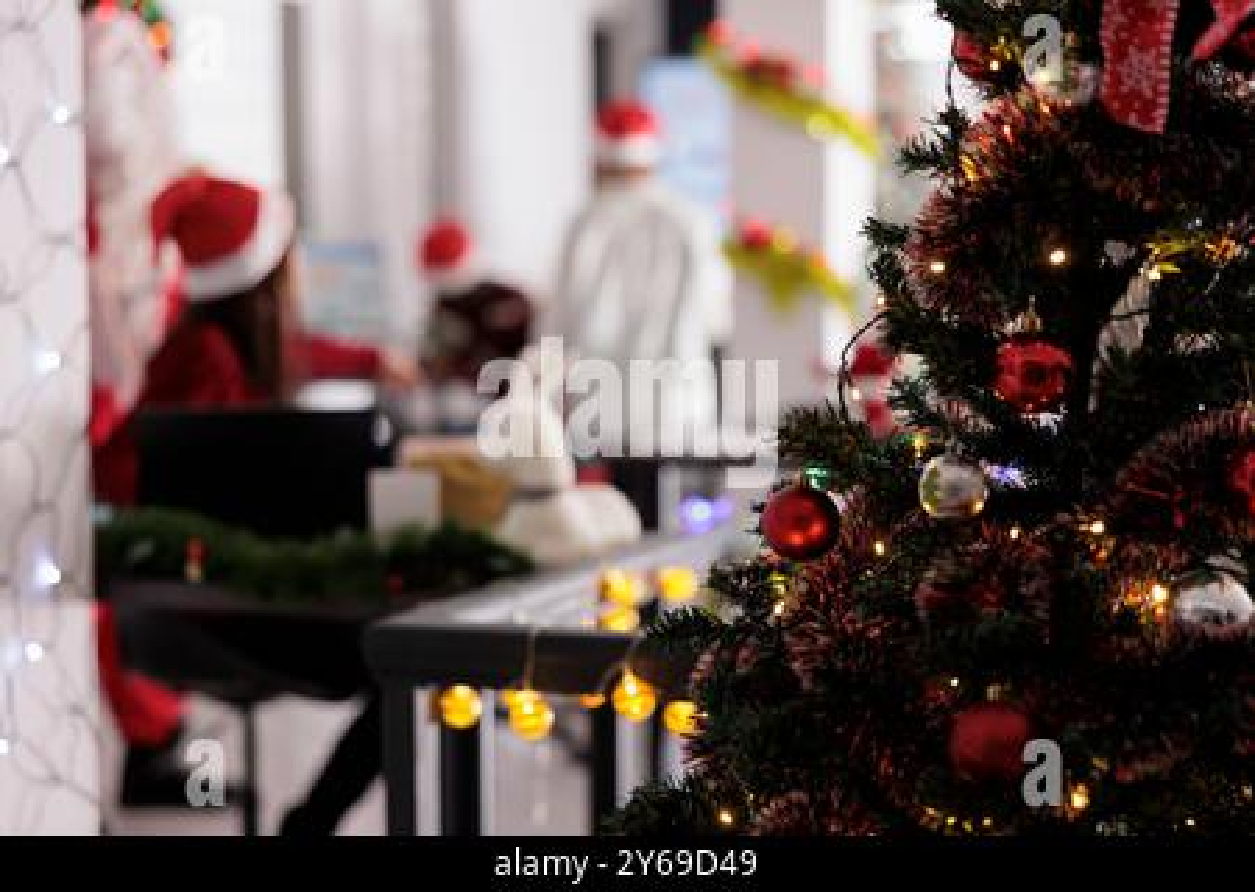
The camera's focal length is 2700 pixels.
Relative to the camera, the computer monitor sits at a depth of 15.0 ft.
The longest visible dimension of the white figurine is 1.0 ft.
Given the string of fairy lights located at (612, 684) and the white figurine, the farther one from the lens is the white figurine.
